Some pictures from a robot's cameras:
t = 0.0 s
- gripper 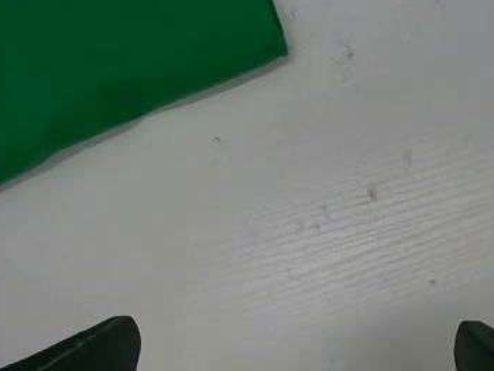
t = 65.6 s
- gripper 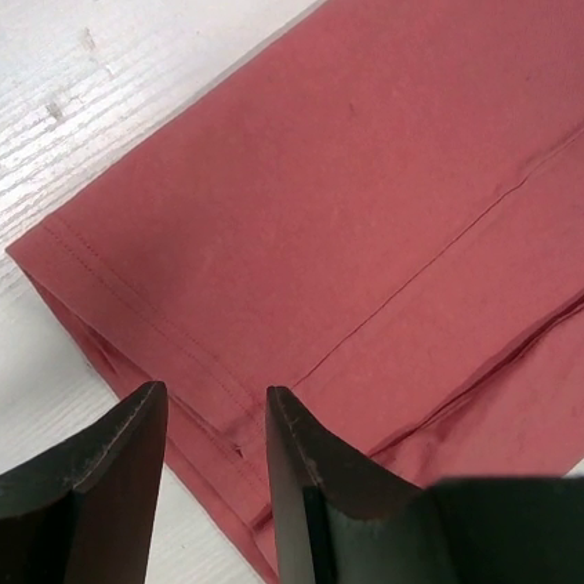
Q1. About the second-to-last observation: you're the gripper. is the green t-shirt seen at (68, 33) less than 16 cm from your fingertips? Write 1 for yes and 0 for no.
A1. 0

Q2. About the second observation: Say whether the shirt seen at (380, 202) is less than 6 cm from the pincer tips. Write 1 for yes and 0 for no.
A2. 0

